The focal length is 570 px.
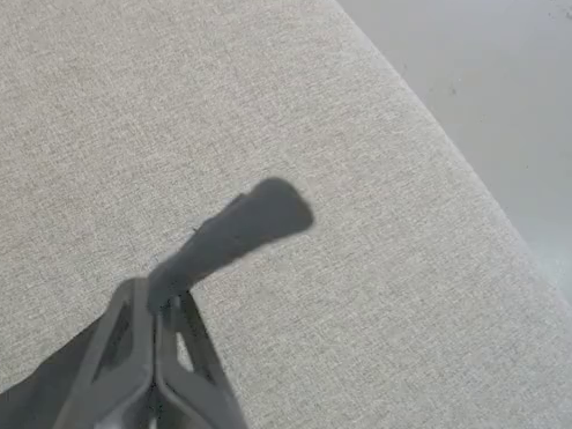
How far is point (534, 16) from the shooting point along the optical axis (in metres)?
0.854

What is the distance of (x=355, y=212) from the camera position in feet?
0.921

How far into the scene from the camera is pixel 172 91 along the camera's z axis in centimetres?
28.6

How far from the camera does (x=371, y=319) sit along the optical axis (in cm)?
25.9

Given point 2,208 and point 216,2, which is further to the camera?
point 216,2

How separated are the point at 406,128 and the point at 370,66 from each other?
4.2cm

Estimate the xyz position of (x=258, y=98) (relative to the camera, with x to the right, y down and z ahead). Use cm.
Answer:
(-1.4, -5.8, 29.7)

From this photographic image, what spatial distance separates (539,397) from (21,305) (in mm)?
218

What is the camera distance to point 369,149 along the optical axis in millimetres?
299

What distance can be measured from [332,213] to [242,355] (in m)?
0.082

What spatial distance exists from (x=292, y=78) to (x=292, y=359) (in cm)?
14.8

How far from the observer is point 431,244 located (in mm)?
283

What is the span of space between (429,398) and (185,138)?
0.155 metres

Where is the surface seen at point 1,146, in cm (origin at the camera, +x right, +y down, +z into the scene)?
(-13.1, -3.3, 24.7)

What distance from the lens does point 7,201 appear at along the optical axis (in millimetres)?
235

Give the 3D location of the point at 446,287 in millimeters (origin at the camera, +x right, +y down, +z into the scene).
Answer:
(68, 33, 275)

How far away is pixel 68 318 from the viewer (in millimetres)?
221

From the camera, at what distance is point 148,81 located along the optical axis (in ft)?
0.939

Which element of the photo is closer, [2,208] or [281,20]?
[2,208]

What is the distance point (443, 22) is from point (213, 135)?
0.610m
